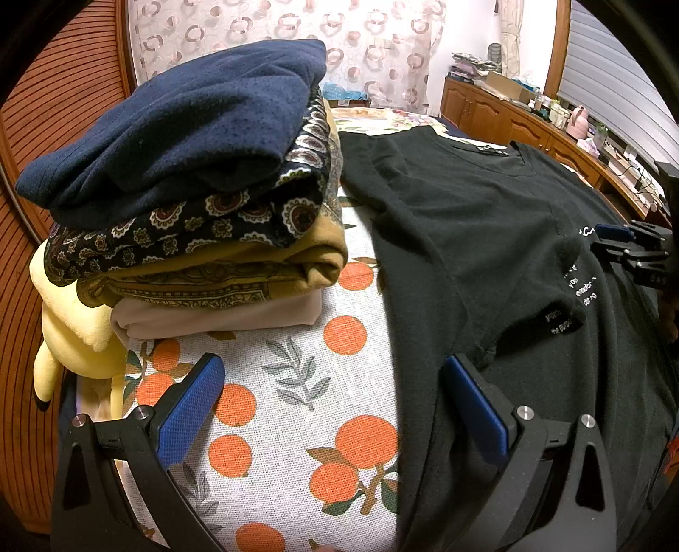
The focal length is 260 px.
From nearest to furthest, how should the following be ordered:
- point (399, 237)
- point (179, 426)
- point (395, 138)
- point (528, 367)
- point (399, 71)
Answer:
point (179, 426) < point (528, 367) < point (399, 237) < point (395, 138) < point (399, 71)

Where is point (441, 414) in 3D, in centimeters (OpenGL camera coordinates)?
(4.6, -5.4, -9.5)

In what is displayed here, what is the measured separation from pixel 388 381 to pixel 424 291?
5.0cm

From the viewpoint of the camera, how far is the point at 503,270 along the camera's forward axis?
0.136m

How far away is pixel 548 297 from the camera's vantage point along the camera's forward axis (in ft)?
0.335

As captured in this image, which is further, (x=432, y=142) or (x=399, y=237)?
(x=432, y=142)

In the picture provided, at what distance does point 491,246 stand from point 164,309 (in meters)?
0.193

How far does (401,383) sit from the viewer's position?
0.105 metres

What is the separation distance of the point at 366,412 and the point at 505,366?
7.4 cm

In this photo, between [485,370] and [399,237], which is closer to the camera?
[485,370]

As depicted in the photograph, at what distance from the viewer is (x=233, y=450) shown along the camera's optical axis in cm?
8.8

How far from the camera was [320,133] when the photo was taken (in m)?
0.092

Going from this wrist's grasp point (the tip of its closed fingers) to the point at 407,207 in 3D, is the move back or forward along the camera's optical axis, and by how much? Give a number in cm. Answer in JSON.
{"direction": "forward", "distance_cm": 3.0}

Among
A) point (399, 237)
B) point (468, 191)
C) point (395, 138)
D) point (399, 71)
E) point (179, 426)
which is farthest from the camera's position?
point (399, 71)

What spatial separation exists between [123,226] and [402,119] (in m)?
1.347

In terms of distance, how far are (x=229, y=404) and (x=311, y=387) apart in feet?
0.122

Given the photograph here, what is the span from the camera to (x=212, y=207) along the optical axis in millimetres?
75

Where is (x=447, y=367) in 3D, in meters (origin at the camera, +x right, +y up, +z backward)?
(0.050, -0.035, -0.103)

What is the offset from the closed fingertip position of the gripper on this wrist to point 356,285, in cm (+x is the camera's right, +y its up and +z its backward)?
(1.3, 3.5, -0.9)

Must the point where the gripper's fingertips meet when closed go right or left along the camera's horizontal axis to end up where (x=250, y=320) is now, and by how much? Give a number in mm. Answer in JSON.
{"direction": "left", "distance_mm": 37}

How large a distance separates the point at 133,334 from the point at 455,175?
0.889 feet

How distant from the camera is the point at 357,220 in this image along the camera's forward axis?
0.172 metres

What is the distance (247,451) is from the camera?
0.088m

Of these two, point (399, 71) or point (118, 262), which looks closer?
point (118, 262)

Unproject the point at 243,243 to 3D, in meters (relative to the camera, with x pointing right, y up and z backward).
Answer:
(-0.031, 0.015, -0.088)

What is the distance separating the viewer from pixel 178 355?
111mm

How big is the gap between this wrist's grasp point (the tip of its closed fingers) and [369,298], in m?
0.035
